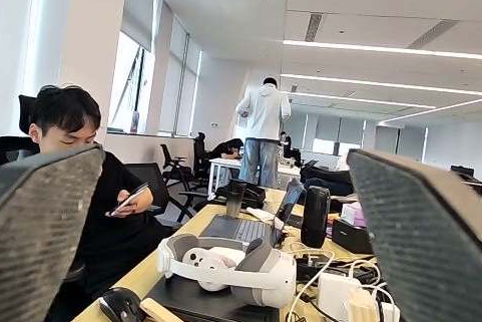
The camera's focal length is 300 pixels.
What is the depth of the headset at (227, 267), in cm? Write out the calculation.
True size ≈ 28.2 cm
Edge pixels: (157, 260), (294, 275)
Size in the image = √((294 − 157)² + (275 − 260)²) = 138 px
Depth = focal length × true size / size in the image = 300 × 28.2 / 138 = 61.3 cm
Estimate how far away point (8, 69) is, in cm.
142.2
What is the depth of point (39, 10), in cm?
139.1
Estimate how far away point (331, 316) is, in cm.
58.3
